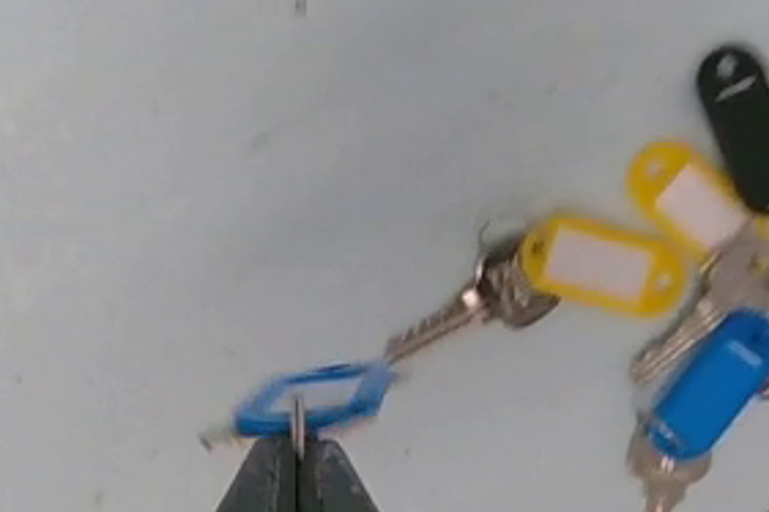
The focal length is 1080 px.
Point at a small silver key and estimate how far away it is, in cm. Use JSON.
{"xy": [499, 294], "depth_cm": 29.7}
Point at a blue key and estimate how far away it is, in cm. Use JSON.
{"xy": [737, 357], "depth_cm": 30.1}
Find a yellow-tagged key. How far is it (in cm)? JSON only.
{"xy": [589, 261], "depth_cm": 29.6}
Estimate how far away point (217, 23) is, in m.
0.28
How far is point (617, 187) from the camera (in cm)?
29.7
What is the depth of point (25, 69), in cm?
27.6
